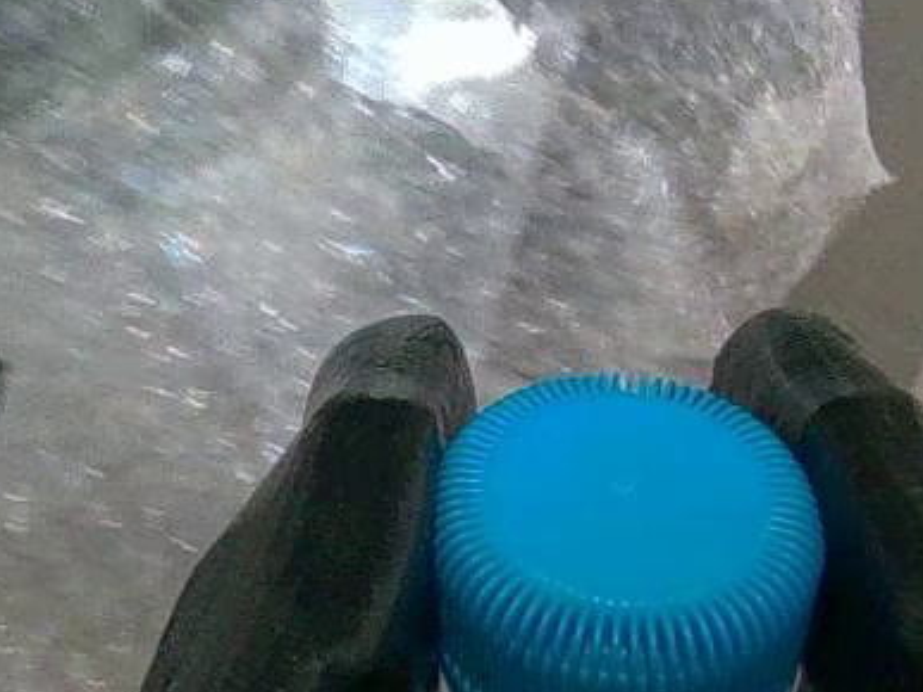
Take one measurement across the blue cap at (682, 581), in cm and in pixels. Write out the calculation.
True span ≈ 2.6 cm
Opposite edges: (440, 581), (816, 581)
Span in the image = 816 − 440 = 376 px
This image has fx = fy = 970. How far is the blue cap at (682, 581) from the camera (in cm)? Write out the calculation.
Depth = focal length × true span / span in the image = 970 × 2.6 / 376 = 6.7 cm
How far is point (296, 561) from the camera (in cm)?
6.1
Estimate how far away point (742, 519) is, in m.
0.07
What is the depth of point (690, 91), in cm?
23.6
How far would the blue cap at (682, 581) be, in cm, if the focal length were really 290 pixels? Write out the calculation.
Depth = focal length × true span / span in the image = 290 × 2.6 / 376 = 2.0 cm
